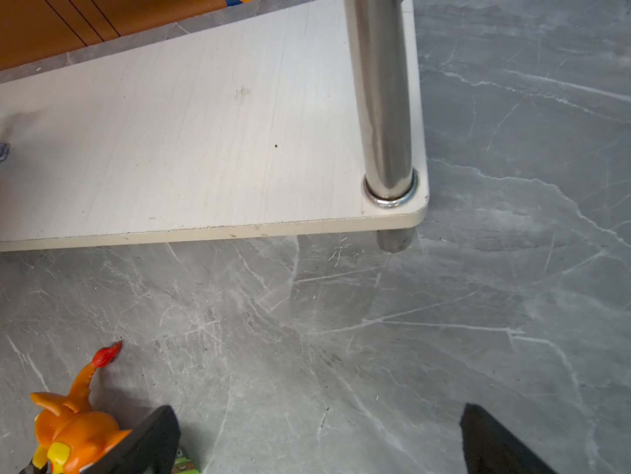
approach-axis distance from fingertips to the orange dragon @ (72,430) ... 6.1 cm
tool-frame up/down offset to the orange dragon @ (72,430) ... 9.5 cm down
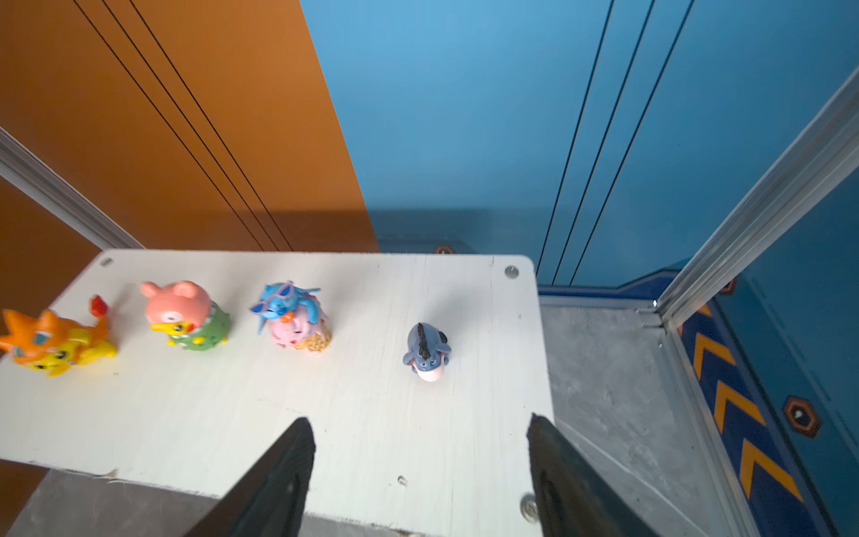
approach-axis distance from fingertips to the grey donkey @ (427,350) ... 9.1 cm
